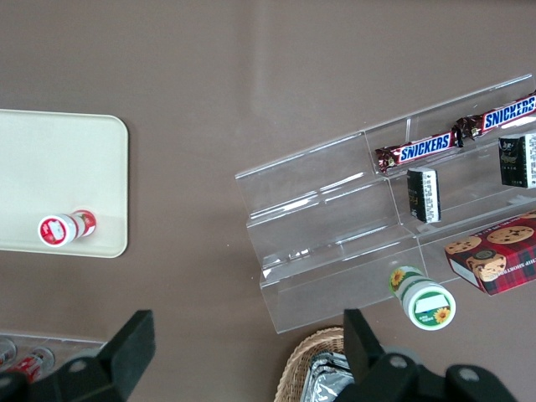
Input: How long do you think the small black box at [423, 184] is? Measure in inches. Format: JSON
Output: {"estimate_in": 3.0}
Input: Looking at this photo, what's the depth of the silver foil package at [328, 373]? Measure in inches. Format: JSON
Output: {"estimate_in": 21.7}
